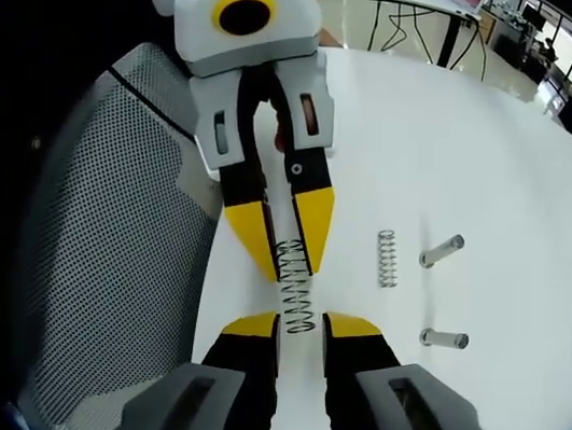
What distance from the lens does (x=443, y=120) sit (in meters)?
0.260

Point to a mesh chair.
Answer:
[123, 230]

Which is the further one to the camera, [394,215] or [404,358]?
[394,215]

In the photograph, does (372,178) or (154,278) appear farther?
(372,178)

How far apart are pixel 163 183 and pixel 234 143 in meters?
0.119

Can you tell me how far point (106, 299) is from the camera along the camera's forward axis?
0.136 m

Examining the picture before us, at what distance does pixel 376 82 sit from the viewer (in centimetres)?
30.5

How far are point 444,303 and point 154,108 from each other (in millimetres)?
331

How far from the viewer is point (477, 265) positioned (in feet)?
0.564

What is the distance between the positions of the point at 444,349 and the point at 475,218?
0.148m

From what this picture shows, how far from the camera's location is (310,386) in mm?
151

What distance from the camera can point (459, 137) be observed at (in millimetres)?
244

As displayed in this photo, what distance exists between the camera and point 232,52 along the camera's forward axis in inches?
3.63

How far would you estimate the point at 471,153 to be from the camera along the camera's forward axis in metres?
0.231

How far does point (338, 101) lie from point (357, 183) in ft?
0.462

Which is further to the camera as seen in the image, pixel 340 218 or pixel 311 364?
pixel 340 218

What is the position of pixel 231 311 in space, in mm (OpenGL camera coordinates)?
(-50, -87, -188)

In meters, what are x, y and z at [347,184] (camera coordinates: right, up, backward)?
(0.063, 0.031, -0.229)
